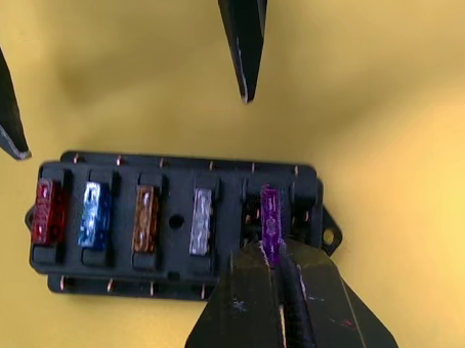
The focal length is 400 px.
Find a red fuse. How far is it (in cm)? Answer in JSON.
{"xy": [48, 222], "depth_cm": 12.6}
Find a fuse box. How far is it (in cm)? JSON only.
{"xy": [151, 225], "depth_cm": 12.7}
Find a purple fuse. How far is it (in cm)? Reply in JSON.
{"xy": [271, 215], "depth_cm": 11.0}
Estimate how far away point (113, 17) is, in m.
0.16
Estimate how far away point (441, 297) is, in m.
0.15
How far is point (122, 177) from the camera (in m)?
0.13
